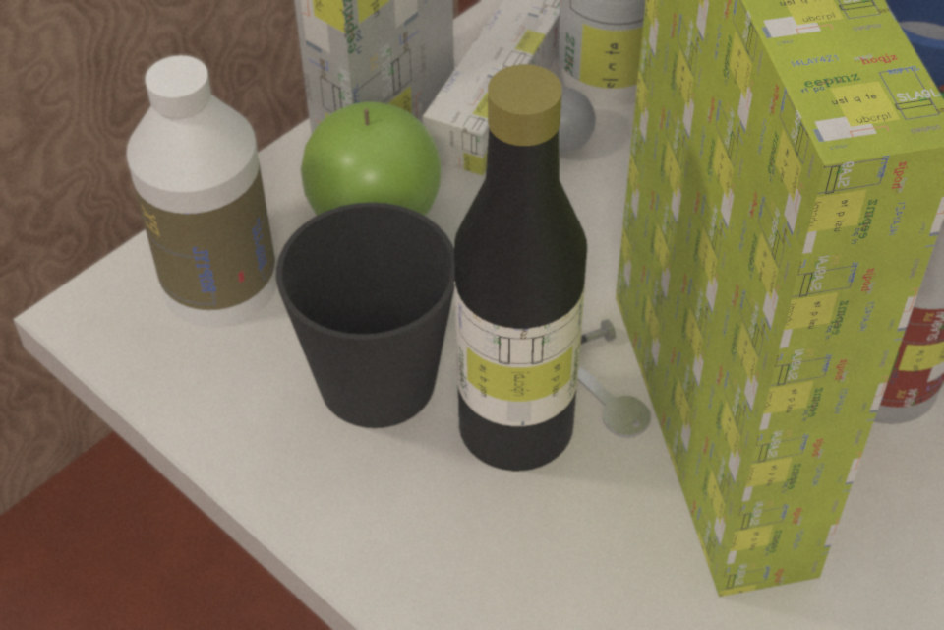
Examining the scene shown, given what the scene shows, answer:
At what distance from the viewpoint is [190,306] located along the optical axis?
2.656ft

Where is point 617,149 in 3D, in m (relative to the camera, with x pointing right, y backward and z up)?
(0.088, -0.907, 0.100)

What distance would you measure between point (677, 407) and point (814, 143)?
25.9cm

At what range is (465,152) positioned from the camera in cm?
88.3

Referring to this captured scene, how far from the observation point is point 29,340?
2.719ft

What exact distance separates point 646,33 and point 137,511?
0.992 metres

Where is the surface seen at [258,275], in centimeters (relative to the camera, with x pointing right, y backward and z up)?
(-11.5, -80.7, 2.1)

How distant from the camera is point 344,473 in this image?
0.759 meters

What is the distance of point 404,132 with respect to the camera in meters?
0.819

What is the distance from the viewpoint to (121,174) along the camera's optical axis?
1.374m

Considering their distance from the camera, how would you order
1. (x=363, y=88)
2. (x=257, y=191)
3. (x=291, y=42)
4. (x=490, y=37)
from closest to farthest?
1. (x=257, y=191)
2. (x=363, y=88)
3. (x=490, y=37)
4. (x=291, y=42)

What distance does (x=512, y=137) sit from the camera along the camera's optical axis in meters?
0.601

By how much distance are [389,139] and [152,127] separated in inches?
5.37

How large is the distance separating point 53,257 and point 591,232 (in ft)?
2.217

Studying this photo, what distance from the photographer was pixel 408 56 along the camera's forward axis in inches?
34.60

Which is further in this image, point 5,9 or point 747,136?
point 5,9

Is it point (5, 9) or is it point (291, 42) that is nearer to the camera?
point (5, 9)
